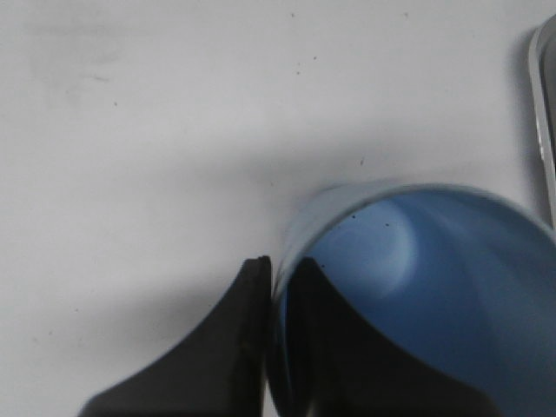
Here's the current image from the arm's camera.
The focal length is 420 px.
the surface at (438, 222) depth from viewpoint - 168 millimeters
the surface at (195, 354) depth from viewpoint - 69 millimeters
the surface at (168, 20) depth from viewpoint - 180 millimeters
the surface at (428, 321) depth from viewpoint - 159 millimeters
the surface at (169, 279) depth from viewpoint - 178 millimeters
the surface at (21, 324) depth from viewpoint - 173 millimeters
